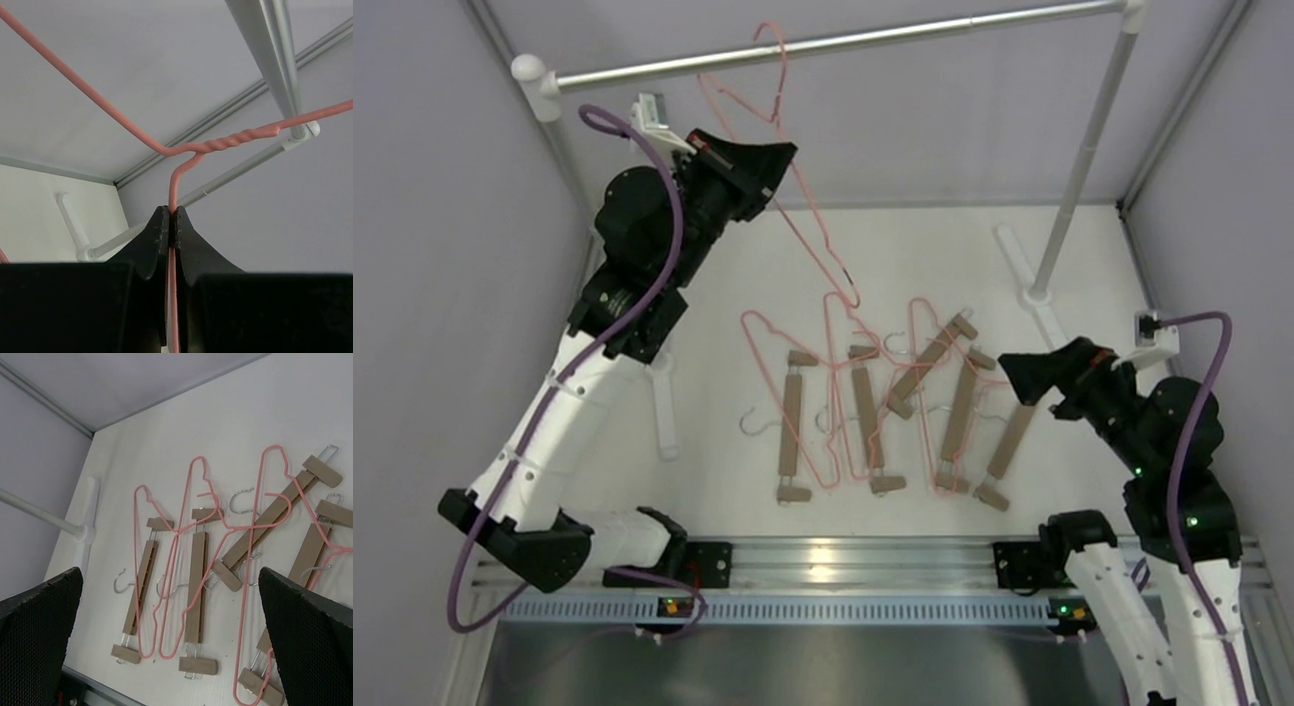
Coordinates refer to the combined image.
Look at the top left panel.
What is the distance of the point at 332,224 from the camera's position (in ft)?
2.39

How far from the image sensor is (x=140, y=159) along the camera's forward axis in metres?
1.00

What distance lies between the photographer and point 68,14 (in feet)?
1.53

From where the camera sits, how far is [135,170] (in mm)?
1033

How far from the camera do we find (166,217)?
12.4 cm

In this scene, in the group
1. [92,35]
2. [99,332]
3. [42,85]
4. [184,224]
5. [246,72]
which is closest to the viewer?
[99,332]

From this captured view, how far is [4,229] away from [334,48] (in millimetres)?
945

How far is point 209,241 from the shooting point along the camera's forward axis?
873mm

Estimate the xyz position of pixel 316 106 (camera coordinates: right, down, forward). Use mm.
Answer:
(381, -189, 789)

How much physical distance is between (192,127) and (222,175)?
16.40 inches

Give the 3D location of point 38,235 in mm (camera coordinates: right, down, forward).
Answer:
(-325, 138, 664)

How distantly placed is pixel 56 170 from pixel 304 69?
2.527ft

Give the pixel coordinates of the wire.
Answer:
(224,142)

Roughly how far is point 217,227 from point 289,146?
436 mm

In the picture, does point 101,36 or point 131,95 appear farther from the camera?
point 131,95

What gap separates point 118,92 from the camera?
0.67 metres

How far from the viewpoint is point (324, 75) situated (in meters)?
0.79

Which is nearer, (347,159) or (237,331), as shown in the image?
(237,331)
